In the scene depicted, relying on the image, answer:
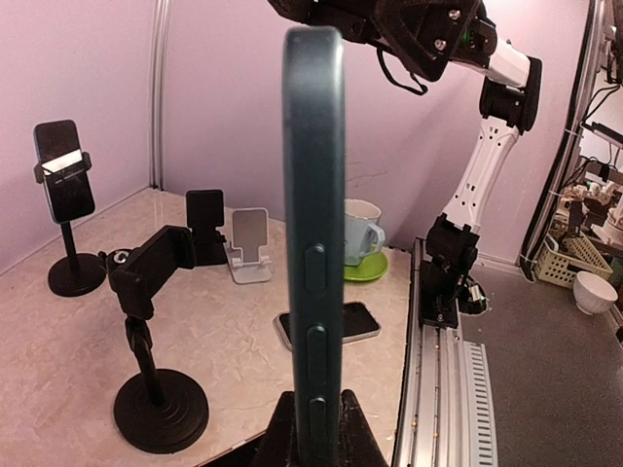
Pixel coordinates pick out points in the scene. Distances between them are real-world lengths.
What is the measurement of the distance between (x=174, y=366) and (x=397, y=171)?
1.988 ft

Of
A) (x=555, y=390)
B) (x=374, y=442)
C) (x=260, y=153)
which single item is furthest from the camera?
(x=260, y=153)

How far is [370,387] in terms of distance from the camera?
41.4cm

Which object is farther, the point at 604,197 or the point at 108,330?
the point at 604,197

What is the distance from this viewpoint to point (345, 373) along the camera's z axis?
0.43m

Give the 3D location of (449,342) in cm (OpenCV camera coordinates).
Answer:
(21.7, 17.3, 49.9)

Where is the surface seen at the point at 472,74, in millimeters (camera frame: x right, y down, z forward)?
(338, -337, 619)

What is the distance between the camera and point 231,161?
2.814 ft

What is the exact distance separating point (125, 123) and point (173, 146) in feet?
0.55

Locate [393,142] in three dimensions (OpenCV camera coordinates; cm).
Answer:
(18.1, -20.4, 73.3)

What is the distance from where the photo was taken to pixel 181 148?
34.66 inches

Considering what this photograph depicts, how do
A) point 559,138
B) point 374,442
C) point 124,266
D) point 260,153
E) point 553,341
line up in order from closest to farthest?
point 374,442, point 124,266, point 553,341, point 559,138, point 260,153

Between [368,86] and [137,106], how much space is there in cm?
58.2

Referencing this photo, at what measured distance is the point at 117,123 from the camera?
72.1 centimetres

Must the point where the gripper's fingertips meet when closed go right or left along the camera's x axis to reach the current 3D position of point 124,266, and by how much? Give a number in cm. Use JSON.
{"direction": "left", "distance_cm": 12.5}

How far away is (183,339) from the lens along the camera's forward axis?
1.449 ft

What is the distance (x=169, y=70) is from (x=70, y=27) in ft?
1.07

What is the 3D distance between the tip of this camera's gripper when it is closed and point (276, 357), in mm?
369

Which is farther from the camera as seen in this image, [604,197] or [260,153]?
[604,197]

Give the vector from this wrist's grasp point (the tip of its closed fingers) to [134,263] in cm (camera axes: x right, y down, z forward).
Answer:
(-11.9, -3.1, 11.3)

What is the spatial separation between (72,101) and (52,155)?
296 millimetres

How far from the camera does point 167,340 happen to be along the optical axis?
0.43 metres

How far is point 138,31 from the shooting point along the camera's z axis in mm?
674

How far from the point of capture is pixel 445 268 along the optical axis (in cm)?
56.6

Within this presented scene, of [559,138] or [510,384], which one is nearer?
[510,384]

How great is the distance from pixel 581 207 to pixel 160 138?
118.5 centimetres

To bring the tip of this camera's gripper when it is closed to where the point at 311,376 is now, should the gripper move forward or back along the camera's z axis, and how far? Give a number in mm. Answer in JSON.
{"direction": "back", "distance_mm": 38}
